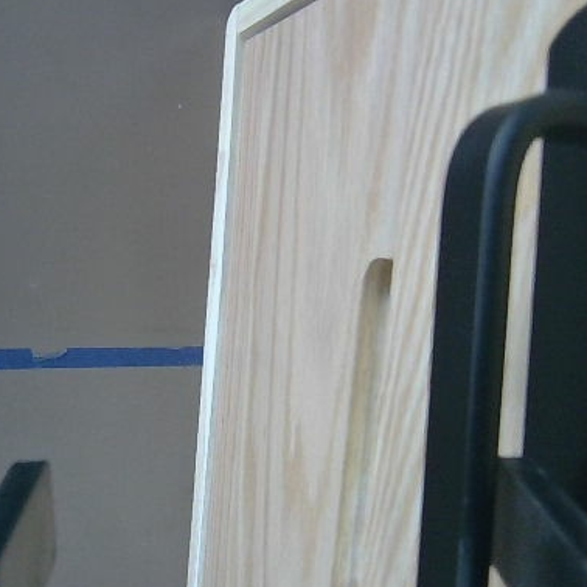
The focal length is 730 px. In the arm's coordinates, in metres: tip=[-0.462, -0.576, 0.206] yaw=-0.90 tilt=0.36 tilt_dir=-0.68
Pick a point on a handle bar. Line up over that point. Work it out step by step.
Handle bar: pixel (469, 402)
Spot straight below the gripper: (104, 338)
Error right in the image ≈ 0.026 m
Error up in the image ≈ 0.024 m, after correcting for the viewing angle (in raw pixels, the point is below the landing spot)
Image right, in the arm's axes = (cos(yaw), sin(yaw)) = (cos(-0.90), sin(-0.90)) = (0.622, -0.783)
Image up, in the arm's axes = (-sin(yaw), cos(yaw)) = (0.783, 0.622)
Move = error right * image right + error up * image up = 0.026 * (0.622, -0.783) + 0.024 * (0.783, 0.622) = (0.035, -0.005) m
Target = tip + move = (-0.462, -0.576) + (0.035, -0.005) = (-0.427, -0.581) m
Distance to move = sqrt(0.035^2 + (-0.005)^2) = 0.035 m
Lined up to begin with (within 0.02 m)? 0.035 >= 0.02, so no
